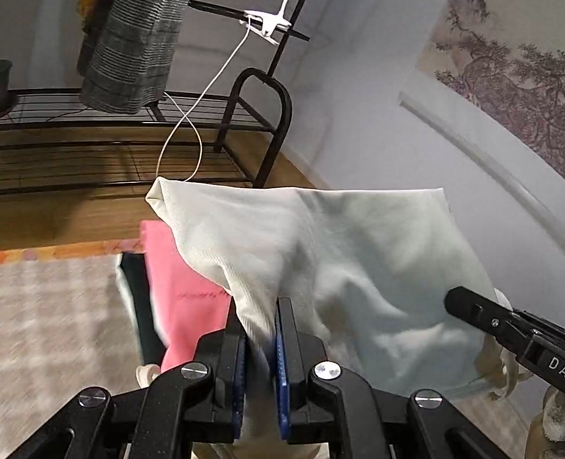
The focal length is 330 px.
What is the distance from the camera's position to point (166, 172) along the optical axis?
1.033m

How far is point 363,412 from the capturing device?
65 millimetres

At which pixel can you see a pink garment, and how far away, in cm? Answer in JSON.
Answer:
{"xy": [193, 297], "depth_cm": 21.9}

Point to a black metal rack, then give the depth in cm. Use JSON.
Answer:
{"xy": [43, 137], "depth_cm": 84.8}

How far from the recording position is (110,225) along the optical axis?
0.772m

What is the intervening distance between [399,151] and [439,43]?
399 millimetres

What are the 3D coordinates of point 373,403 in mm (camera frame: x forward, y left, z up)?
(69, -22, -42)

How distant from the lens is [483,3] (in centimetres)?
68.0

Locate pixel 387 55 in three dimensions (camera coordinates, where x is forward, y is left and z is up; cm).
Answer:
(102.0, -38.8, 61.8)

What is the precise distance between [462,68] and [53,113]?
45.99 inches

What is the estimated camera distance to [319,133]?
134.9 centimetres

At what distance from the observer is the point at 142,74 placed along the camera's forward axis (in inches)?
20.65

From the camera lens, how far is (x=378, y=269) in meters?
0.181

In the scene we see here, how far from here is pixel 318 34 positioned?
1268mm

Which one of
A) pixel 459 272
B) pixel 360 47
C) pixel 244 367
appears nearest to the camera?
pixel 244 367

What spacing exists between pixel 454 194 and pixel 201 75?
3.517 ft

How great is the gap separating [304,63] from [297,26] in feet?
0.586

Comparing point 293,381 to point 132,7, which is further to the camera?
point 132,7

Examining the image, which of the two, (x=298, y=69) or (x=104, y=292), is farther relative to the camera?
(x=298, y=69)

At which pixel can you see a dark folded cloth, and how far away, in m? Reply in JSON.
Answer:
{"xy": [136, 292], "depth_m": 0.244}

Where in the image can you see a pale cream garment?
(364,260)
